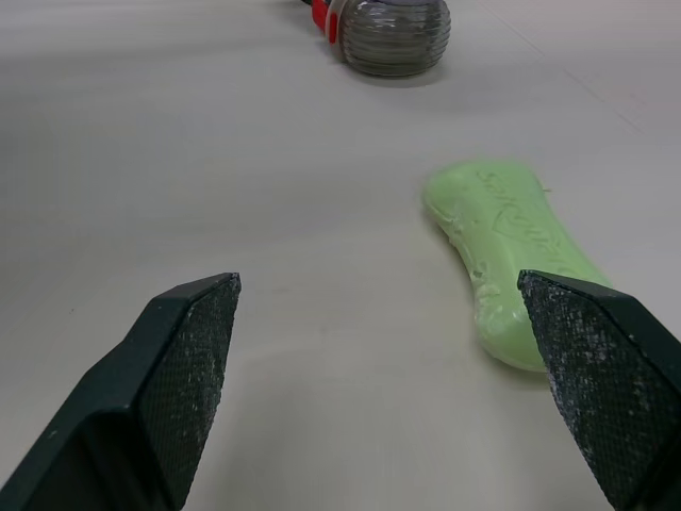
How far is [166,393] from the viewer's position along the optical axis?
0.209 ft

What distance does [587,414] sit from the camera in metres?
0.075

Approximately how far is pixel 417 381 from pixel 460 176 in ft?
0.270

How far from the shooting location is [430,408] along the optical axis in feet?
0.415

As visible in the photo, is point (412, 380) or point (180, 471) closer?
point (180, 471)

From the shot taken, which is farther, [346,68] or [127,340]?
[346,68]

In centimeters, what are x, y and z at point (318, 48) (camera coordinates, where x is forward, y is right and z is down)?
(29.4, -1.7, -14.8)

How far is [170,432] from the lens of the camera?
6.5 centimetres

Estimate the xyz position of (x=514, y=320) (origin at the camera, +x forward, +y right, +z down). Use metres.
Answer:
(0.121, 0.050, 0.019)

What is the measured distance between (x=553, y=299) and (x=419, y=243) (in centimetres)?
8.9

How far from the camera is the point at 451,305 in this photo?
0.155 meters

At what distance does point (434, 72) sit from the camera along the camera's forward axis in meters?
0.273

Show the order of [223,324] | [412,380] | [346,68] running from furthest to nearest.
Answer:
[346,68]
[412,380]
[223,324]

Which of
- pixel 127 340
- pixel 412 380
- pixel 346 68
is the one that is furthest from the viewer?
pixel 346 68

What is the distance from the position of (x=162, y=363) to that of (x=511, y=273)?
107 mm

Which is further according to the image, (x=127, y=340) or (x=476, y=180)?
(x=476, y=180)

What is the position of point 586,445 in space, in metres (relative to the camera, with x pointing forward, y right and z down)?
(0.076, 0.045, 0.035)

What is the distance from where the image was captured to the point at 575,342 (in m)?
0.079

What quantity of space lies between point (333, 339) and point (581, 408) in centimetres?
8.0

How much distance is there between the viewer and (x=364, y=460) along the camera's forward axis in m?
0.115

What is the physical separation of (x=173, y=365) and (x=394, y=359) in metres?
0.087

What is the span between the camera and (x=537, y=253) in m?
0.137

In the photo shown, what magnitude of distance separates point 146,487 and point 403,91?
0.815 ft
